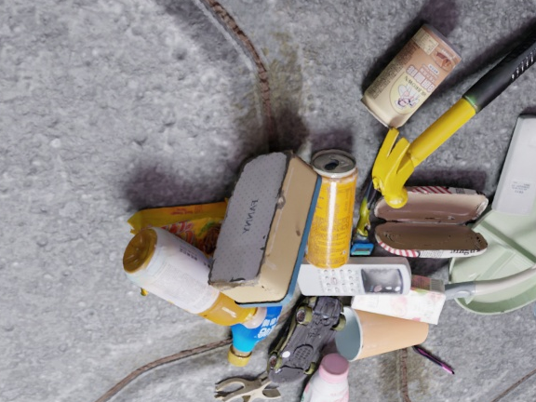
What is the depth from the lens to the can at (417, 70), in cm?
97.4
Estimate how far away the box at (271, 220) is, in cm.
95.6
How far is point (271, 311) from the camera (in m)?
1.058
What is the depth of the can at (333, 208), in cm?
105.2
